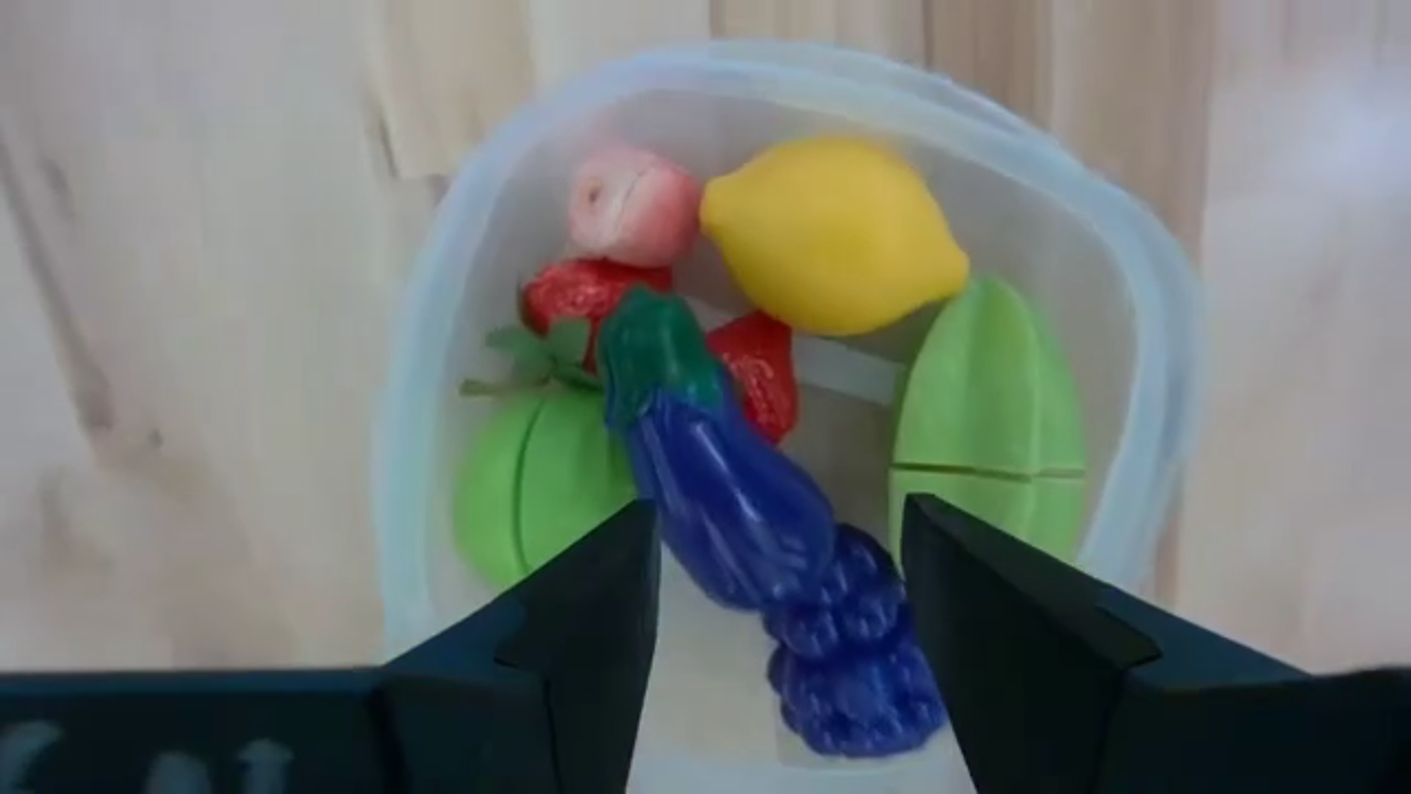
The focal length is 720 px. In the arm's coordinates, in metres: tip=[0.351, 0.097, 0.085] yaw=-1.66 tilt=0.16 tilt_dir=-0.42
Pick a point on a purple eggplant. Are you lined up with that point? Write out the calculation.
Purple eggplant: pixel (739, 497)
Going straight down, the gripper lands at: (754, 466)
Error right in the picture ≈ -0.002 m
Error up in the picture ≈ -0.006 m
Picture right, in the arm's axes = (cos(yaw), sin(yaw)) = (cos(-1.66), sin(-1.66)) = (-0.089, -0.996)
Picture up, in the arm's axes = (-sin(yaw), cos(yaw)) = (0.996, -0.089)
Move = error right × picture right + error up × picture up = -0.002 × (-0.089, -0.996) + (-0.006) × (0.996, -0.089) = (-0.006, 0.003) m
Target = tip + move = (0.351, 0.097) + (-0.006, 0.003) = (0.345, 0.100) m
Length of the move = √((-0.006)² + 0.003²) = 0.007 m
Lined up (within 0.02 m)? 0.007 < 0.02, so yes
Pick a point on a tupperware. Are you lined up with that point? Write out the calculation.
Tupperware: pixel (1147, 376)
Going straight down, the gripper lands at: (754, 466)
Error right in the picture ≈ 0.090 m
Error up in the picture ≈ 0.015 m
Picture right, in the arm's axes = (cos(yaw), sin(yaw)) = (cos(-1.66), sin(-1.66)) = (-0.089, -0.996)
Picture up, in the arm's axes = (-sin(yaw), cos(yaw)) = (0.996, -0.089)
Move = error right × picture right + error up × picture up = 0.090 × (-0.089, -0.996) + 0.015 × (0.996, -0.089) = (0.007, -0.091) m
Target = tip + move = (0.351, 0.097) + (0.007, -0.091) = (0.358, 0.006) m
Length of the move = √(0.007² + (-0.091)²) = 0.091 m
Lined up (within 0.02 m)? 0.091 ≥ 0.02, so no
